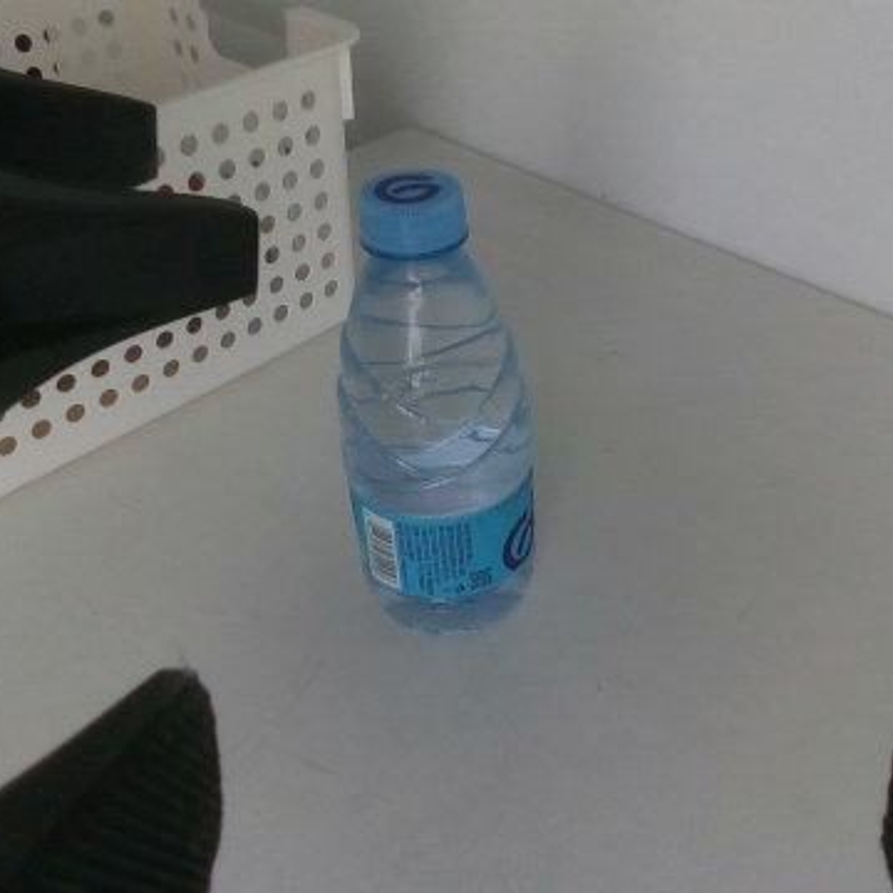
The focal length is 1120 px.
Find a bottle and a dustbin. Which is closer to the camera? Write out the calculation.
Bottle: at (437, 422), depth ≈ 33.8 cm
Dustbin: at (256, 155), depth ≈ 48.7 cm
Compare the depths: 33.8 < 48.7
Answer: bottle
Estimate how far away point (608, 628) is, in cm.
40.5
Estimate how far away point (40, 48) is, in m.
0.56
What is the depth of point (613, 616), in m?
0.41
